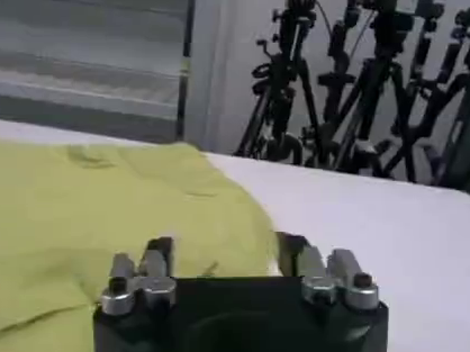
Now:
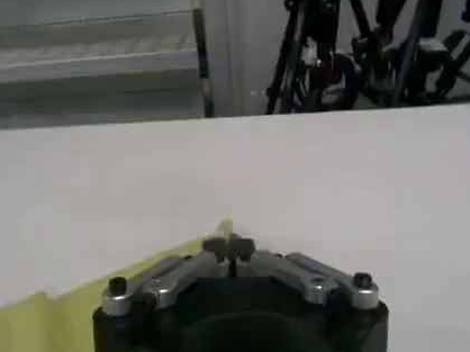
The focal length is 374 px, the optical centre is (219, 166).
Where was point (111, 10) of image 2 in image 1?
[116, 61]
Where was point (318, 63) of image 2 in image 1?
[271, 139]
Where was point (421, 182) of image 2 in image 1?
[286, 204]
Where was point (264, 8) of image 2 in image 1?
[243, 89]
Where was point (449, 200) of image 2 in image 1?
[297, 215]
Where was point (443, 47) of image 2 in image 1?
[373, 150]
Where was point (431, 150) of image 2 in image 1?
[302, 191]
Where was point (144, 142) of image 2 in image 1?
[122, 151]
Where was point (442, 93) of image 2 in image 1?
hidden
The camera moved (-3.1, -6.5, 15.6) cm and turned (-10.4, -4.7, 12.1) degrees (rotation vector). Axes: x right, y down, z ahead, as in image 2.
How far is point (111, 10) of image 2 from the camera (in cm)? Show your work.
Match in image 1: (116, 61)
Lens distortion: small
Without the rotation = (116, 61) rotated by (10.4, 4.7, -12.1) degrees = (115, 9)
Disparity in x = 115 - 111 = 4 px, too small to triangulate
Depth by eye ≈ 110.8 cm
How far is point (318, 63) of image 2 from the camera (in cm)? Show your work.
Match in image 1: (271, 139)
Lens distortion: small
Without the rotation = (271, 139) rotated by (10.4, 4.7, -12.1) degrees = (290, 54)
Disparity in x = 290 - 318 = -28 px
Pixels from centre = 290 - 219 = 71 px
Depth = (focal length · move right - pixels from centre · move ahead) / disparity = (374 · (-3.1) - 71 · 15.6) / (-28) = (-1159.4 - 1107.6) / (-28) = -2267 / (-28) = 81.0 cm
